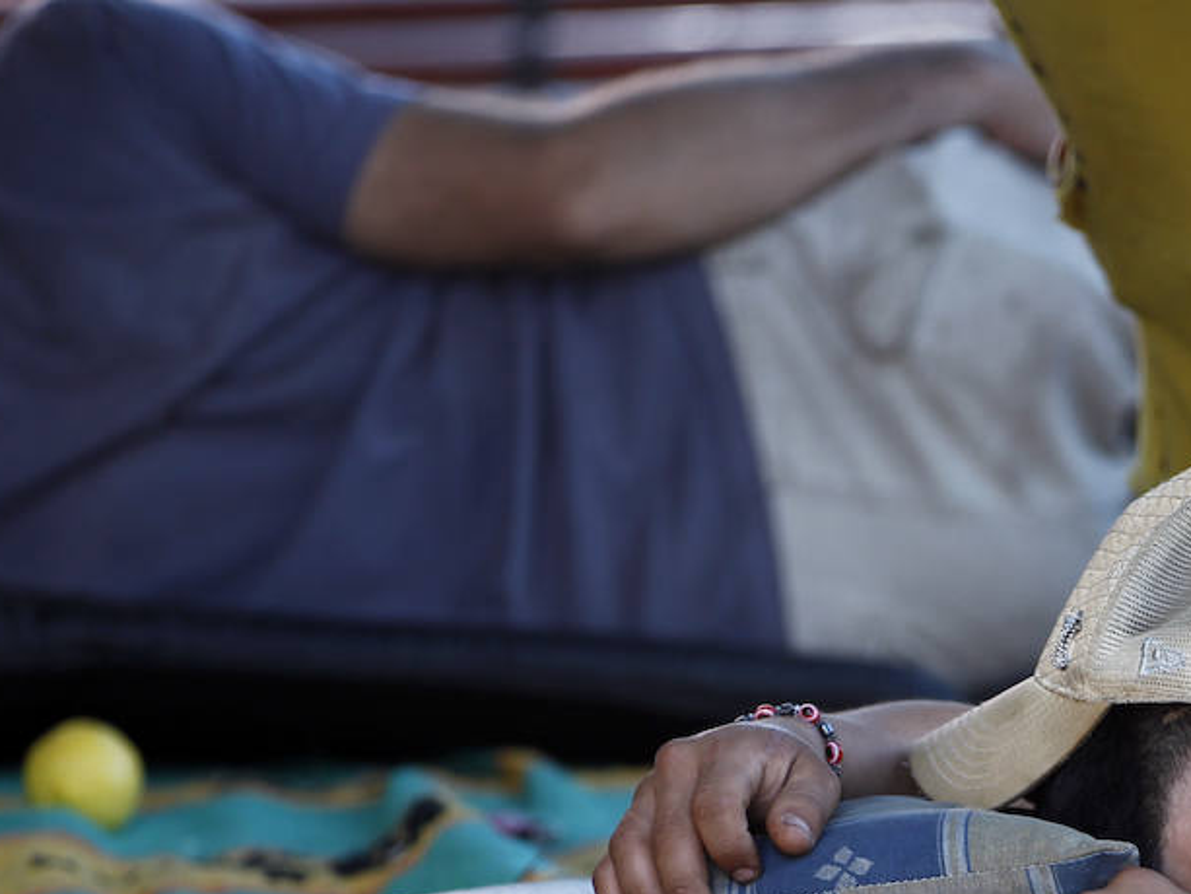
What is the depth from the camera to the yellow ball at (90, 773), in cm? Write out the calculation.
Edges: (22, 773), (144, 773)
Real size across the view ≈ 19.9 cm
Size in pixels = 144 − 22 = 122 px
Focal length ≈ 5140 px
Distance from the camera = focal length × real size ÷ size in pixels = 5140 × 19.9 ÷ 122 = 838.4 cm
